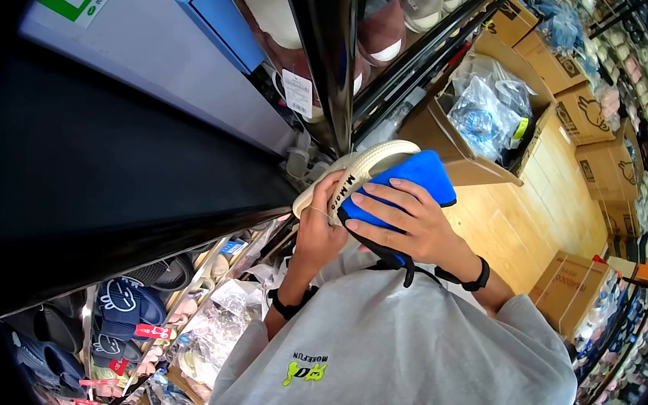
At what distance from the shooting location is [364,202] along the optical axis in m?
0.274

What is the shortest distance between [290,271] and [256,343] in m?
0.142

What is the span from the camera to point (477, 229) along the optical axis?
145.1 centimetres

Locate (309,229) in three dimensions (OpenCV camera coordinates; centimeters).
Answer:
(-2.0, 3.7, 32.9)

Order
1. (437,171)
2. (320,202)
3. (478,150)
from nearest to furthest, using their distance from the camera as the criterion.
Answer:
(437,171) < (320,202) < (478,150)

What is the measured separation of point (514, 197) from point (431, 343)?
1.828m

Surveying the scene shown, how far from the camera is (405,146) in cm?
29.6

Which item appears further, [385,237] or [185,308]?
[185,308]

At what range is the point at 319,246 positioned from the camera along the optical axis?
34.1cm

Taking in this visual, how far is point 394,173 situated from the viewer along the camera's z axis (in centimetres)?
28.3

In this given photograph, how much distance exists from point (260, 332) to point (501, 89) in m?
1.084

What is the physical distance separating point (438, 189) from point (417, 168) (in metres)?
0.043

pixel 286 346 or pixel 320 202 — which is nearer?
pixel 286 346

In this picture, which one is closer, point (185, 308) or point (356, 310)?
point (356, 310)

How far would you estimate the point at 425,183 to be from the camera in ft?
0.916

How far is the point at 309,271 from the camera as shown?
362 millimetres

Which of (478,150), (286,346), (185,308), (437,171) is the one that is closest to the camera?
(286,346)

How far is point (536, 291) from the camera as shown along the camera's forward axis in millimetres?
1349

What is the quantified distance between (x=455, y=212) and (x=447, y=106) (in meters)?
0.961

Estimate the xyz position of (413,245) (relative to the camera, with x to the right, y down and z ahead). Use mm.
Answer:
(104, 51, 262)

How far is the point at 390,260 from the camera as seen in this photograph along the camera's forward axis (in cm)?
28.8

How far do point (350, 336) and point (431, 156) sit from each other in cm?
25.6

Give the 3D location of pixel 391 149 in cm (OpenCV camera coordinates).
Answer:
(8.7, -6.9, 29.2)
